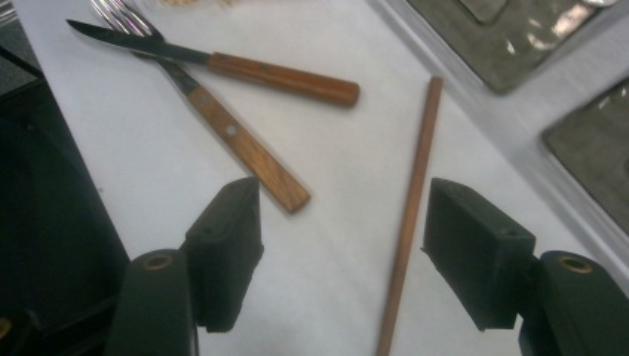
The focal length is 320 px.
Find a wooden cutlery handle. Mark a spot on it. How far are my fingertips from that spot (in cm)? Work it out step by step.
Where the fingertips would meet: at (339, 196), depth ≈ 11.2 cm
Wooden cutlery handle: at (334, 91), depth ≈ 19.7 cm
Forward = object depth - fingertip depth = 19.7 - 11.2 = 8.5 cm
Right of the fingertips ≈ 0.4 cm
Down from the fingertips ≈ -6.0 cm
Straight-line distance = sqrt(forward^2 + right^2 + down^2) = sqrt(8.5^2 + 0.4^2 + (-6.0)^2) = 10.4 cm
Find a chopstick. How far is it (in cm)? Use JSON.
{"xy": [430, 109], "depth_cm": 20.5}
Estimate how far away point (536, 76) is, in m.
0.21
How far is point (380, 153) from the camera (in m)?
0.20
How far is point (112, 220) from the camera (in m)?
0.19
